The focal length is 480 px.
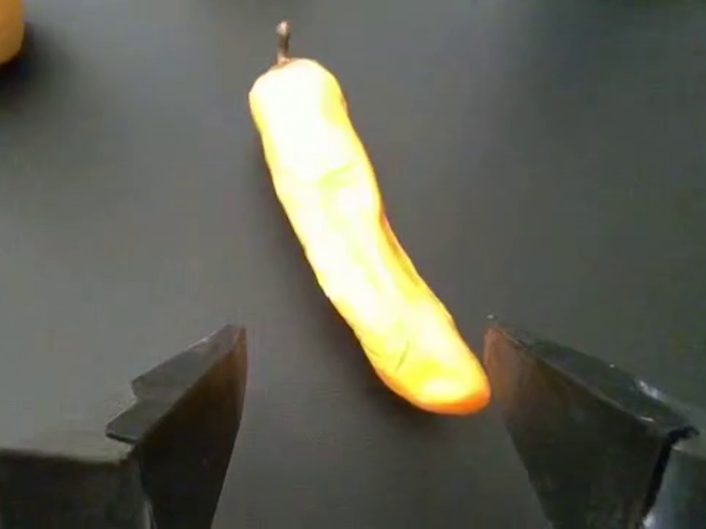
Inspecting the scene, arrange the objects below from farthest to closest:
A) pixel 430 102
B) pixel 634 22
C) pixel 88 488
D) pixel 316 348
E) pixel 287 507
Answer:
pixel 634 22 > pixel 430 102 > pixel 316 348 > pixel 287 507 > pixel 88 488

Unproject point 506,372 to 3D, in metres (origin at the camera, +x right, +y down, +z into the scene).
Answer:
(0.031, 0.022, 0.098)

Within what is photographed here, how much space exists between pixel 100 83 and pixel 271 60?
71 mm

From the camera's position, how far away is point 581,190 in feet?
0.638

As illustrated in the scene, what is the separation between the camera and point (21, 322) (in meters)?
0.141

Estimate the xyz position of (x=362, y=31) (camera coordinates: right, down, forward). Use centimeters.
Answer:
(0.4, -10.6, 21.8)

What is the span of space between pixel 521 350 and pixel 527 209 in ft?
0.354

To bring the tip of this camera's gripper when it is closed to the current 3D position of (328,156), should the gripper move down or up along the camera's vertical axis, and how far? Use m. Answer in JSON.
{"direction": "up", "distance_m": 0.052}

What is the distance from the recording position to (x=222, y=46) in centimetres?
20.3

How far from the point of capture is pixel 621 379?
0.078 m

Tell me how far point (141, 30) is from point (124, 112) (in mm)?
47

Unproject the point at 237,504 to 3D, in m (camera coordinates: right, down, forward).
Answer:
(-0.032, 0.066, 0.128)

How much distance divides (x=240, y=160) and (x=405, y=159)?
64mm

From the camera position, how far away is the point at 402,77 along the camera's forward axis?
0.209 meters

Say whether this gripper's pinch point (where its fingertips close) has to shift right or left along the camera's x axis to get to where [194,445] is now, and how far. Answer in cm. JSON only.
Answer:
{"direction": "left", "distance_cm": 2.8}

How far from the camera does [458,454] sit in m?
0.143

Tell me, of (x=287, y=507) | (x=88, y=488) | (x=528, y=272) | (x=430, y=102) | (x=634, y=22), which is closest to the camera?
(x=88, y=488)

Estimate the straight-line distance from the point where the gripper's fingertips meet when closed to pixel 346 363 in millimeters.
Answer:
42

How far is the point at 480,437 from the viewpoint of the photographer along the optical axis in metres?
0.146

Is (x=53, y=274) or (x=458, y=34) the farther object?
(x=458, y=34)

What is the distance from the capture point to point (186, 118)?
18.4cm

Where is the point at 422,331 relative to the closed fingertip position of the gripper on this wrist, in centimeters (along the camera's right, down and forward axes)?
(1.6, -0.3, 1.6)

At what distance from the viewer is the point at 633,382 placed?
7.7 centimetres

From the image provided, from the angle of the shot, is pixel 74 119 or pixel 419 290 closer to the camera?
pixel 419 290

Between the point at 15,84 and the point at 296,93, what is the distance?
0.122 metres

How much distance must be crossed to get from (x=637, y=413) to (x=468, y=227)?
0.118 m
